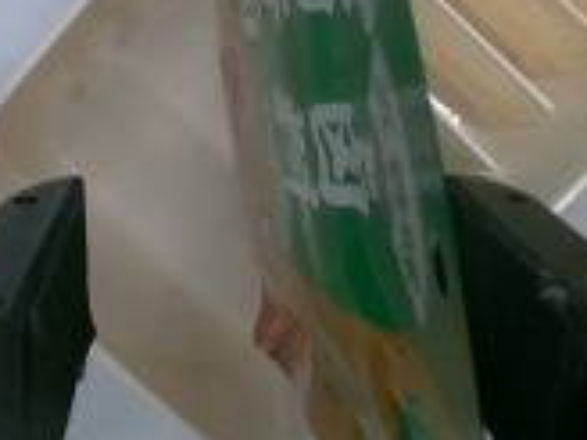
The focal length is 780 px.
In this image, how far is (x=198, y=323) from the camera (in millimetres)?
307

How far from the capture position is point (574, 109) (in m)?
0.262

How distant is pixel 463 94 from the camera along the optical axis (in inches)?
11.72

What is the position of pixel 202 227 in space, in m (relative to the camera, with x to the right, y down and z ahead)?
(-0.037, 0.003, 0.307)

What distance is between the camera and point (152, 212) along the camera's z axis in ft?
0.998

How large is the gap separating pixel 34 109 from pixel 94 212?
4.8 cm

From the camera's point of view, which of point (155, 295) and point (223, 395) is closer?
point (223, 395)

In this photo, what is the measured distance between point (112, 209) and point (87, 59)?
0.059 meters

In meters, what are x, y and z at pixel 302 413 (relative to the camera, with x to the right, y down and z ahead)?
(0.002, 0.061, 0.250)

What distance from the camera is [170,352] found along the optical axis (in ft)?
0.880

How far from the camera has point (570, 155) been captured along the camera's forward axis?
0.806 ft

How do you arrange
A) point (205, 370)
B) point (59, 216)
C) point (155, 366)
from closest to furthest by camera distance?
1. point (59, 216)
2. point (155, 366)
3. point (205, 370)

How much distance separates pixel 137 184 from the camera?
0.989 feet

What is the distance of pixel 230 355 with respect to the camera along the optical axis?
30.2 cm

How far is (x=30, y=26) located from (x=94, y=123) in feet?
0.148

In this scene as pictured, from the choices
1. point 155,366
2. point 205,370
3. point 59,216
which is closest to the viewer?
point 59,216

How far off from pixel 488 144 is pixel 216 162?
0.101 metres

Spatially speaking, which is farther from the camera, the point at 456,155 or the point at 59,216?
the point at 456,155

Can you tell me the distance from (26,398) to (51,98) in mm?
232

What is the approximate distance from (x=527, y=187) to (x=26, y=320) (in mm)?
207

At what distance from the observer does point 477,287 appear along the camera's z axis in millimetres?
96

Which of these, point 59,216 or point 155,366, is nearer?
point 59,216

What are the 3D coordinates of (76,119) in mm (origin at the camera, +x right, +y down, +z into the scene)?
(-85, -39, 294)
